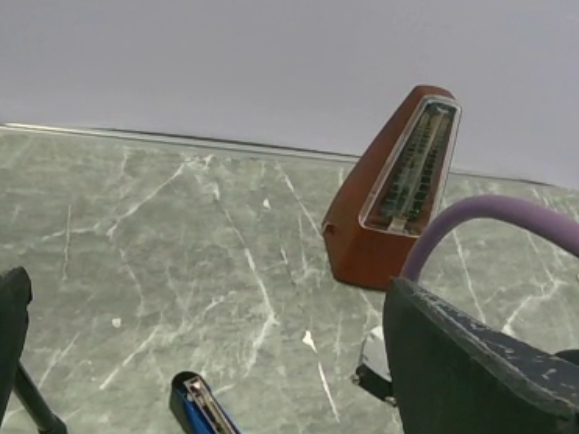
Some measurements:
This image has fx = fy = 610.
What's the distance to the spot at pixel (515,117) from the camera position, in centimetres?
88.3 centimetres.
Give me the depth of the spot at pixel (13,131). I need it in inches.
26.6 inches.
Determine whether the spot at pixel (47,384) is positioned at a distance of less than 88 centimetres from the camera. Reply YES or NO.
YES.
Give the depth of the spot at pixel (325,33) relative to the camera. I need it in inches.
28.9 inches.
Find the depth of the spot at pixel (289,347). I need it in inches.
22.0 inches.
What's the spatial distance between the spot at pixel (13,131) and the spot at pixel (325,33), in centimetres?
38.4 centimetres.
